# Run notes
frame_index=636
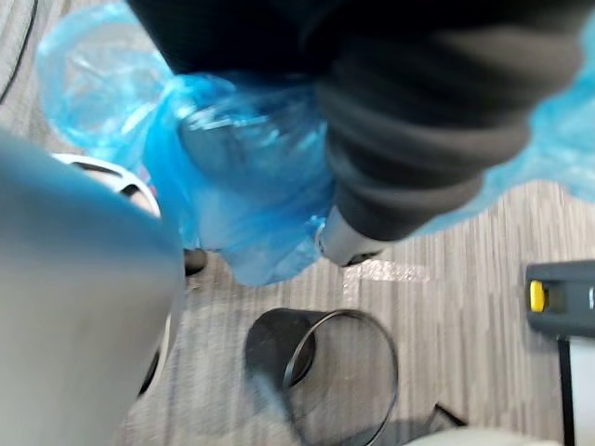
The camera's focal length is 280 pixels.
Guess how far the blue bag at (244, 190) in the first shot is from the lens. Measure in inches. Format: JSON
{"estimate_in": 3.3}
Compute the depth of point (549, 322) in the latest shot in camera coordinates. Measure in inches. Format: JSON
{"estimate_in": 42.2}
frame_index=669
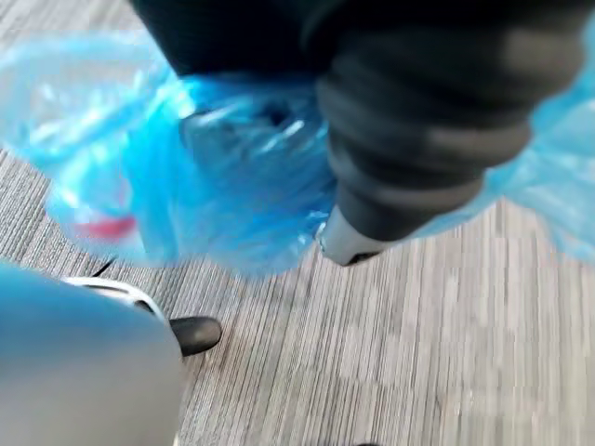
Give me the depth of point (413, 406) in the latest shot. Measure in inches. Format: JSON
{"estimate_in": 25.9}
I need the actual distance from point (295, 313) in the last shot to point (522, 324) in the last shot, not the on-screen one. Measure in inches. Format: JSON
{"estimate_in": 28.9}
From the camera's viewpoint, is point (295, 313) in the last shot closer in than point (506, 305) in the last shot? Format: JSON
{"estimate": true}
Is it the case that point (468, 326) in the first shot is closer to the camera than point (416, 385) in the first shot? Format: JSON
{"estimate": false}
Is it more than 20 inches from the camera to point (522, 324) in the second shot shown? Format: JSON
{"estimate": true}
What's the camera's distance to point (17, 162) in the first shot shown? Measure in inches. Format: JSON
{"estimate_in": 2.6}
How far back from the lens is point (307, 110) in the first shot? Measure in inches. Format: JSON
{"estimate_in": 3.8}
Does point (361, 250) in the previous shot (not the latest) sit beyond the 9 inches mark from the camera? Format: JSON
{"estimate": false}
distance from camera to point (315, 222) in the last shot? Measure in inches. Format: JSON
{"estimate_in": 4.6}
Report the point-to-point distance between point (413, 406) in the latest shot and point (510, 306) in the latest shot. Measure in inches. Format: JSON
{"estimate_in": 18.1}
